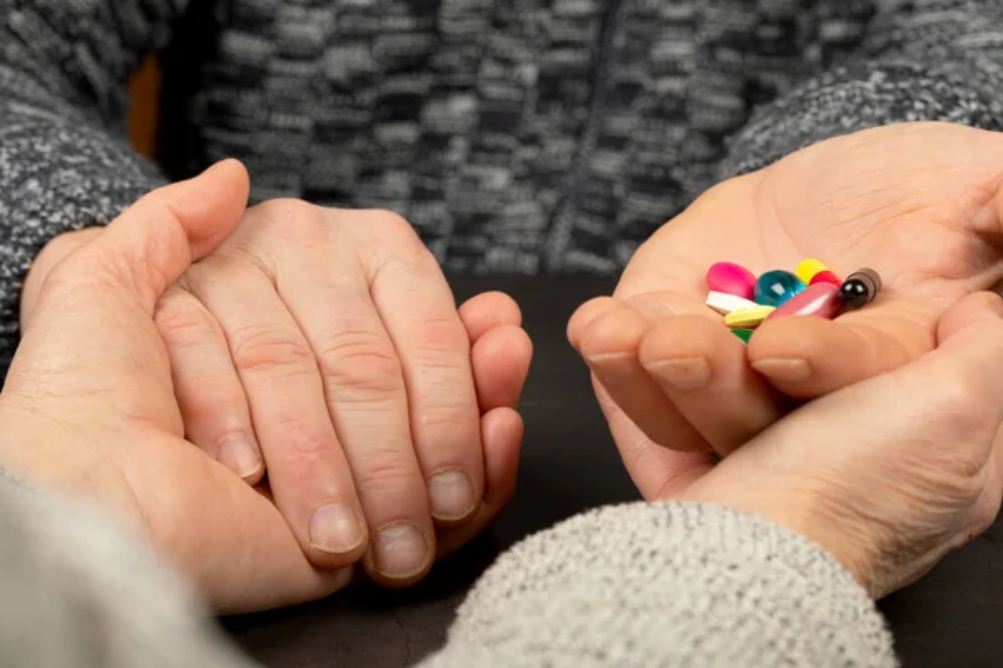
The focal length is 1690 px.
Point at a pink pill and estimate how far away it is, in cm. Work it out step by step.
Location: (813, 303)
Edge pixels: (768, 316), (841, 299)
Size in the image = √((841 - 768)² + (316 - 299)²) = 75 px
Physical size ≈ 2.1 cm
Distance from the camera = focal length · physical size / size in the image = 1690 · 2.1 / 75 = 47.3 cm
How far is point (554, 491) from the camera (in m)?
0.502
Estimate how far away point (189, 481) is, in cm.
43.7
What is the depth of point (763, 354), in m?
0.408
